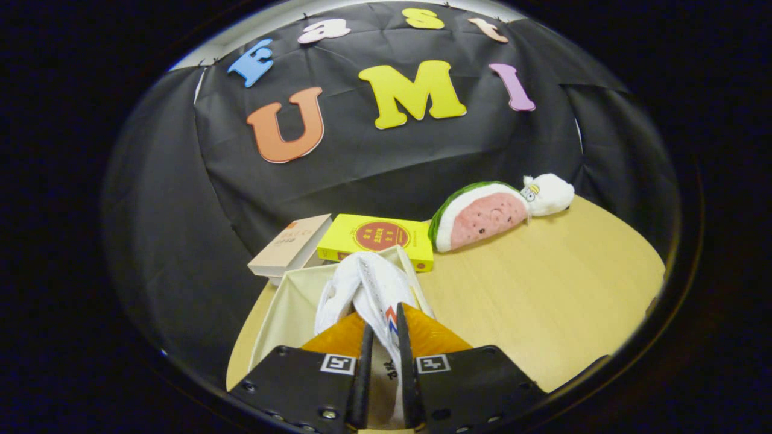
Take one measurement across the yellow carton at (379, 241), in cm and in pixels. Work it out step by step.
True size ≈ 26.5 cm
Edges: (324, 234), (432, 248)
Size in the image = √((432 − 324)² + (248 − 234)²) = 109 px
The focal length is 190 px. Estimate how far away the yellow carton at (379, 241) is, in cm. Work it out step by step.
Depth = focal length × true size / size in the image = 190 × 26.5 / 109 = 46.2 cm
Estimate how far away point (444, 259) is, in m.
0.449
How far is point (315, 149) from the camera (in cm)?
63.0
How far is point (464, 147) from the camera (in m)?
0.661
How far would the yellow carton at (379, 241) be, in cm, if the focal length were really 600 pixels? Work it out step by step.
Depth = focal length × true size / size in the image = 600 × 26.5 / 109 = 145.9 cm
